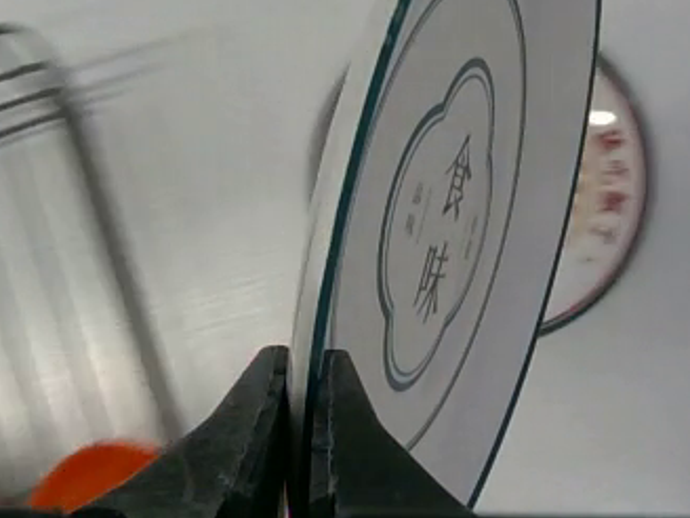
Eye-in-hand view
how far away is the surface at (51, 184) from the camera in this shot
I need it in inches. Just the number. 18.0
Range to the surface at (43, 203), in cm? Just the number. 45.6
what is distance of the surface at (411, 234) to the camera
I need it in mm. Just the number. 169
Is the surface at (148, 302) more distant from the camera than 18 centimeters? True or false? true
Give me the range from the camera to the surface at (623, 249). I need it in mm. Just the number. 439
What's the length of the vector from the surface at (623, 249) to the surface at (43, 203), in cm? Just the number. 31.7
